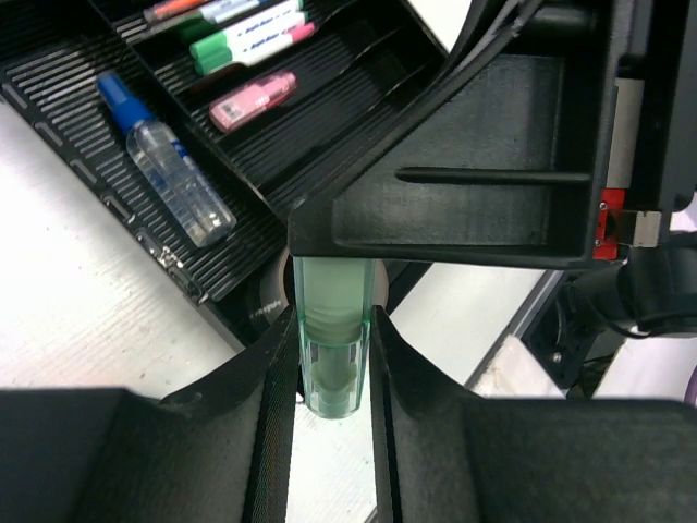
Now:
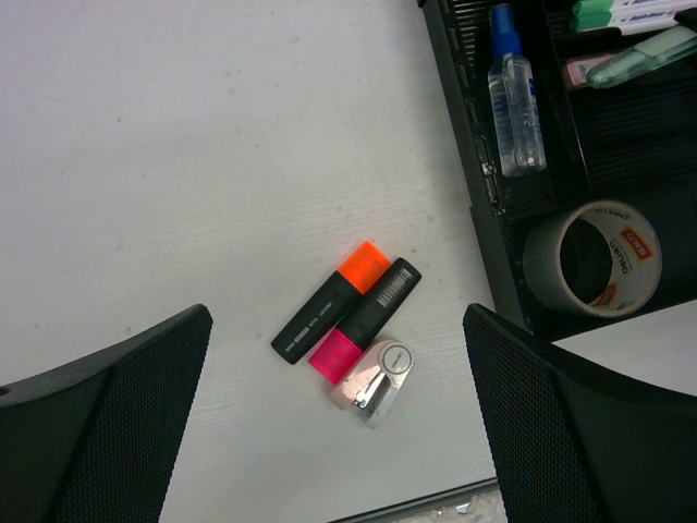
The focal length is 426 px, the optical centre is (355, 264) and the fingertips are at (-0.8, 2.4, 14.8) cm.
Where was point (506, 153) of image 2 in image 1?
[190, 224]
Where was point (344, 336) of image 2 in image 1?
out of view
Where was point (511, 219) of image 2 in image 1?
[220, 298]
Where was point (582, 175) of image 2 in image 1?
[272, 216]
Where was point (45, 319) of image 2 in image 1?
out of view
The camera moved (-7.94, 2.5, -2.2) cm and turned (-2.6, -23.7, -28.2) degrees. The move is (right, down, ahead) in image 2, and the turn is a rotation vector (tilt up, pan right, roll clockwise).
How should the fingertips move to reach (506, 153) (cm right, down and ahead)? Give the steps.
Same point in image 1: (190, 224)
Lens distortion: small
Corrected for the turn = (190, 224) rotated by (2.6, 23.7, 28.2) degrees = (407, 179)
Disparity in x = 407 - 506 = -99 px
Pixels from centre = 407 - 355 = 52 px
Depth = (focal length × move right - pixels from centre × move ahead) / disparity = (426 × (-7.94) - 52 × (-2.2)) / (-99) = (-3382.44 - (-114.4)) / (-99) = -3268.04 / (-99) = 33.0 cm
Right of the camera = (x - centre x) × depth / focal length = (506 - 355) × 33.0 / 426 = 11.7 cm
Down from the camera = (y - centre y) × depth / focal length = (153 - 264) × 33.0 / 426 = -8.6 cm
From the fingertips = (right, down, depth) - fingertips = (11.7, -8.6, 33.0) - (-0.8, 2.4, 14.8) = (12.5, -11.0, 18.2) cm
Would the fingertips close on that exact spot? no
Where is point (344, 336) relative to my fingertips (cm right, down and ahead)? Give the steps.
Same point in image 1: out of view, so can't triangulate
Depth ≈ 30.6 cm
Right of the camera = (x - centre x) × depth / focal length = (344 - 355) × 30.6 / 426 = -0.8 cm
Down from the camera = (y - centre y) × depth / focal length = (336 - 264) × 30.6 / 426 = 5.2 cm
From the fingertips = (right, down, depth) - fingertips = (-0.8, 5.2, 30.6) - (-0.8, 2.4, 14.8) = (0.0, 2.8, 15.8) cm
Would the fingertips close on that exact spot? no
